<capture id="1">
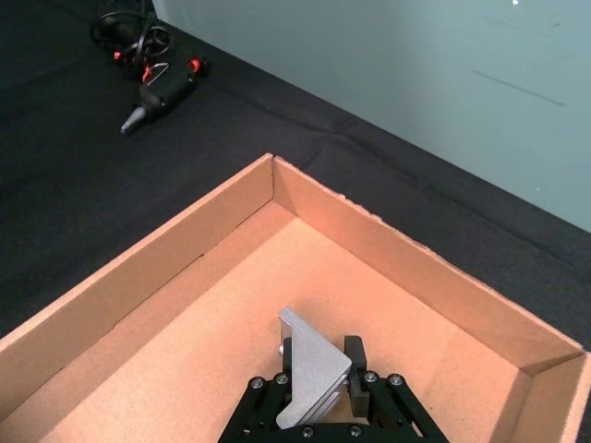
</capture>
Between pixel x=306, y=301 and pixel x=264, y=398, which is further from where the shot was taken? Pixel x=306, y=301.
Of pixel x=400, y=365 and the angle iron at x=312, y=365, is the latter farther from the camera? No.
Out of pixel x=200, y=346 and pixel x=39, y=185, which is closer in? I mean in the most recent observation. Pixel x=200, y=346.
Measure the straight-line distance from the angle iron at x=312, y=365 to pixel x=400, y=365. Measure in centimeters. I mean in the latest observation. ~7.4 centimeters.
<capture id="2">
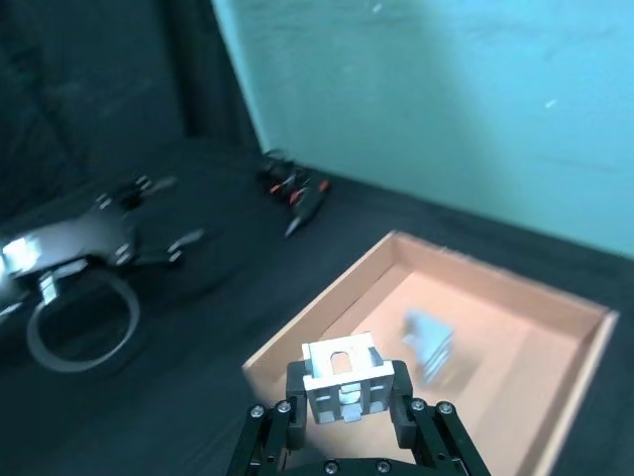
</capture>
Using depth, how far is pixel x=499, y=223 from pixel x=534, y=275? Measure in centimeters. ~8.6 centimeters.
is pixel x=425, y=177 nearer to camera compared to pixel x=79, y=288 No.
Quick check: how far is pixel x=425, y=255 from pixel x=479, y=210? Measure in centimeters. ~46.6 centimeters.
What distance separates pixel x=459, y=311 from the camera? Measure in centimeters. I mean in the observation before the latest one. ~20.3 centimeters.
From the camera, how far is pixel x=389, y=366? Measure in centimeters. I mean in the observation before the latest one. ~19.3 centimeters.
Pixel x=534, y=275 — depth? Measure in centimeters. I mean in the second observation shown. ~38.9 centimeters.
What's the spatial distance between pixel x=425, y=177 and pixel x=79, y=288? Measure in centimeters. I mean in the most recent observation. ~66.1 centimeters.
